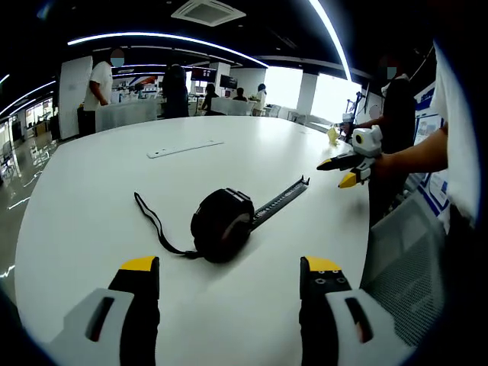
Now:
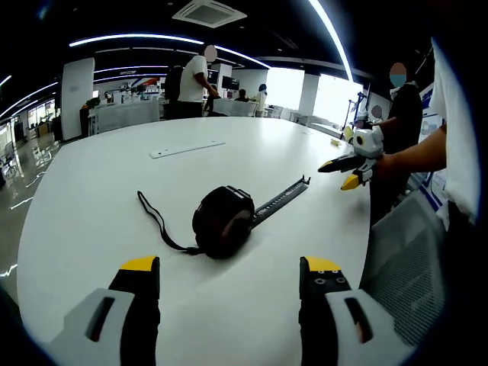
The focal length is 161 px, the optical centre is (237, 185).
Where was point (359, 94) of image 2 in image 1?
[358, 93]
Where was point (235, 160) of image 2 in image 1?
[234, 160]
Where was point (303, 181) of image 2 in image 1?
[302, 181]
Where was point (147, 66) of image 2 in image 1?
[145, 65]
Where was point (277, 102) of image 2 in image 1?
[275, 101]
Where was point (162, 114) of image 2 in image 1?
[160, 113]
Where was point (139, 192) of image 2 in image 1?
[136, 193]
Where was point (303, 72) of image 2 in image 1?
[301, 71]
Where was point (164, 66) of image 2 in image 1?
[162, 65]
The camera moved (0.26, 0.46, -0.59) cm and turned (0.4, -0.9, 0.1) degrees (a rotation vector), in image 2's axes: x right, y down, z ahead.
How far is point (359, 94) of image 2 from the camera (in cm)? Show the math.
Match in image 1: (358, 93)
Lens distortion: too large to triangulate
Depth ≈ 140.7 cm
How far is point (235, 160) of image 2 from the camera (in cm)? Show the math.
Match in image 1: (234, 160)
Lens distortion: small
With the camera's turn undone = (234, 160) rotated by (-0.4, 0.9, -0.1) degrees = (236, 161)
Disparity in x = 236 - 235 = 1 px, too small to triangulate
Depth ≈ 49.1 cm
